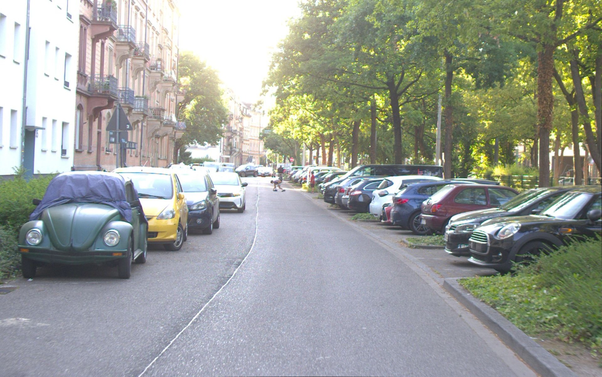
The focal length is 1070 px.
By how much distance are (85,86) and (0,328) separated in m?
39.5

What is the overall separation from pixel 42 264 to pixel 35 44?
24.7m

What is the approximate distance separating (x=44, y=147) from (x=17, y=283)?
1061 inches

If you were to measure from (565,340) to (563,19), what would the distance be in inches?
665

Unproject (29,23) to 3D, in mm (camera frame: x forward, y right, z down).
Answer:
(37283, -9356, -5543)

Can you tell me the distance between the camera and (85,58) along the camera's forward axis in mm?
48790

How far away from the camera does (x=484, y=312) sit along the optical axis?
38.5 feet

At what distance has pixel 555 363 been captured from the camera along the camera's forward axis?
8.35 meters

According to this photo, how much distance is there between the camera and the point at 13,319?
11153mm

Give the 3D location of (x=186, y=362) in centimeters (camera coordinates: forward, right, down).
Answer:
(871, -91, 143)

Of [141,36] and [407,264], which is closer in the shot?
[407,264]

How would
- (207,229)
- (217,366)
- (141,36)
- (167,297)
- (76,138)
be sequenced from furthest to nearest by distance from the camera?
(141,36) → (76,138) → (207,229) → (167,297) → (217,366)

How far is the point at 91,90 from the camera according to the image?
50.5 meters

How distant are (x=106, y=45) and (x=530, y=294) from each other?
151ft

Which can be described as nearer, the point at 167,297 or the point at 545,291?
the point at 545,291

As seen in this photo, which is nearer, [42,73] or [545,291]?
[545,291]

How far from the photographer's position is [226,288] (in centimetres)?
1425

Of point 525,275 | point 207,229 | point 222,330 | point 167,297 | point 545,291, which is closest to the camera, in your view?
point 222,330

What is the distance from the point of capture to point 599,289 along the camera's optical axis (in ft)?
35.8

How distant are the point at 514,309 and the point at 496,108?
172 feet

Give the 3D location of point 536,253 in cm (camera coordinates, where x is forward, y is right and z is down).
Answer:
(1578, 349, 100)

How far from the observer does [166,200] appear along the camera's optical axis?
65.9 ft

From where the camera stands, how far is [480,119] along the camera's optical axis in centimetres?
7852
